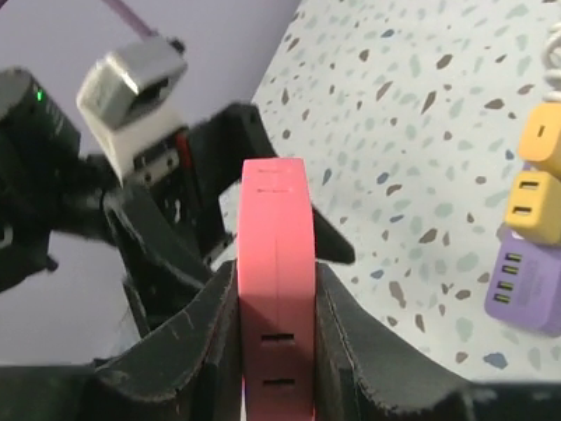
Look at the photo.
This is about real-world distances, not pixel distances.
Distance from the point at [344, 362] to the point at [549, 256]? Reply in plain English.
The distance is about 349 millimetres.
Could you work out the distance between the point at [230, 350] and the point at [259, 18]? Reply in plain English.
That's roughly 832 millimetres.
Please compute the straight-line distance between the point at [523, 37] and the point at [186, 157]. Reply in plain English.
Around 351 millimetres, point to point.
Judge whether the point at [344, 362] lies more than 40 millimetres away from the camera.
Yes.
